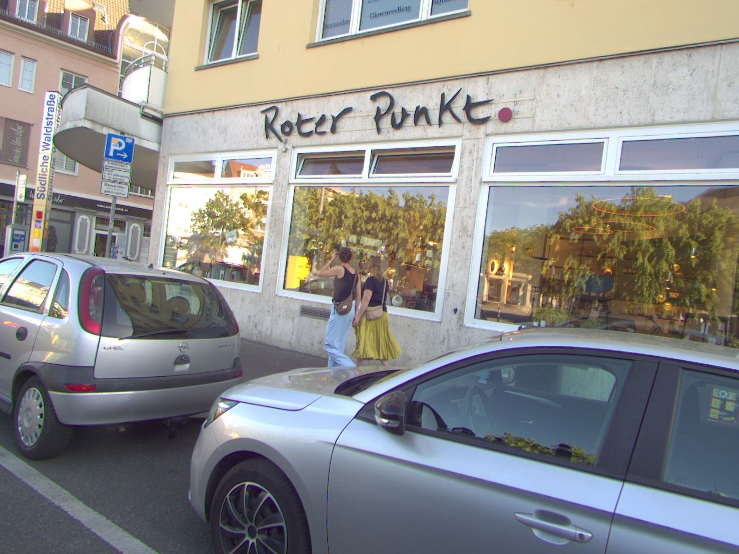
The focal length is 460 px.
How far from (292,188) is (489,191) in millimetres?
3678

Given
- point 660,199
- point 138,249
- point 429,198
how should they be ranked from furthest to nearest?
point 138,249 > point 429,198 > point 660,199

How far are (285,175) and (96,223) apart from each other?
72.8 feet

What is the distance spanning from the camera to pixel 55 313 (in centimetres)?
340

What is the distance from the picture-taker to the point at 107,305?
3364mm

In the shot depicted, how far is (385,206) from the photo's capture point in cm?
1589

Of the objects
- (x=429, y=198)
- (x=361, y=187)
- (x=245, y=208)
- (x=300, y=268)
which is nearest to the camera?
(x=361, y=187)

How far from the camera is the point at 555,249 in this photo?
62.1ft

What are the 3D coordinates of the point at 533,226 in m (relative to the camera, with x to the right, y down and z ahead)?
(4.07, -1.20, 11.22)

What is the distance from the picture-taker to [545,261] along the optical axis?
11.3m

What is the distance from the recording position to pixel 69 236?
80.7 feet

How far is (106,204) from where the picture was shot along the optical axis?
25.2 metres

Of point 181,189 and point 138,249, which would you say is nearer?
point 181,189

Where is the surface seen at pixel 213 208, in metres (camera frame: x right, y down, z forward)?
(-3.83, -1.61, 11.39)

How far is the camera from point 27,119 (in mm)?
23086

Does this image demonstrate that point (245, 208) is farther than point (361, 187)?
Yes

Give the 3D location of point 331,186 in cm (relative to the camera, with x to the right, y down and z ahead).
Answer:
(-64, -148, 783)

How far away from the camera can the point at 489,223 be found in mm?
6620

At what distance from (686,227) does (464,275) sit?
344 inches

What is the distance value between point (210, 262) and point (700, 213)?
1178cm

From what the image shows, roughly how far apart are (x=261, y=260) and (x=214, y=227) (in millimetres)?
3080

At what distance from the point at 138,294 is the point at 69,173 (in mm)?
25440

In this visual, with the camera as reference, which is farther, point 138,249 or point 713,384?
point 138,249
